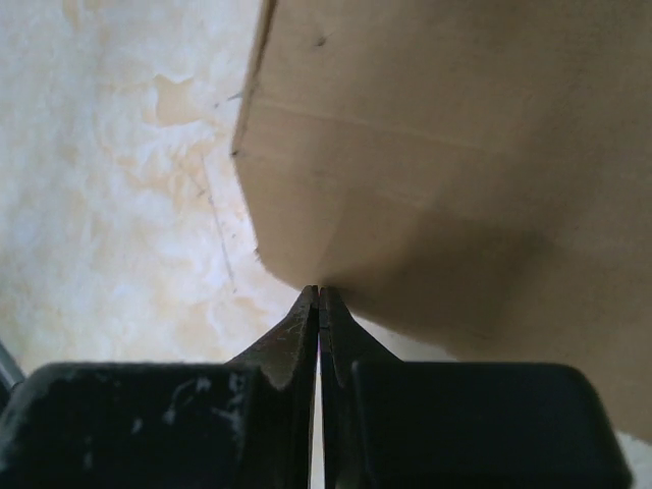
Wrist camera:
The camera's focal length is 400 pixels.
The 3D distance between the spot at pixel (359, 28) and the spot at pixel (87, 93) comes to 0.22 m.
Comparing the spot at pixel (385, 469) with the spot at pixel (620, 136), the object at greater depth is the spot at pixel (620, 136).
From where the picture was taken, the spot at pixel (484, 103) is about 0.11 m away.
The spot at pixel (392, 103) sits 0.12 m from the camera.
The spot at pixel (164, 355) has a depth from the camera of 0.24 m.
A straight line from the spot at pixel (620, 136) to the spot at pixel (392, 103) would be 0.06 m long.
